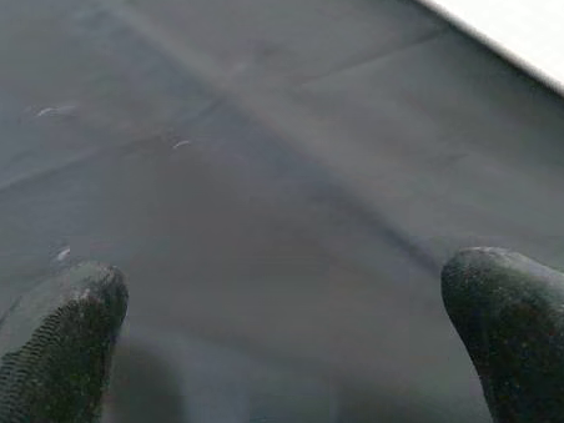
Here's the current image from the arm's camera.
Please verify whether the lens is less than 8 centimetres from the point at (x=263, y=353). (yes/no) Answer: no
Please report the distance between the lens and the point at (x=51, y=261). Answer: 13.5 centimetres
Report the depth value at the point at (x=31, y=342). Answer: 6.8 centimetres
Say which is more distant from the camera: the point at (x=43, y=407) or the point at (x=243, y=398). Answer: the point at (x=243, y=398)
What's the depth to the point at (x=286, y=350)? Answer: 13.1 centimetres
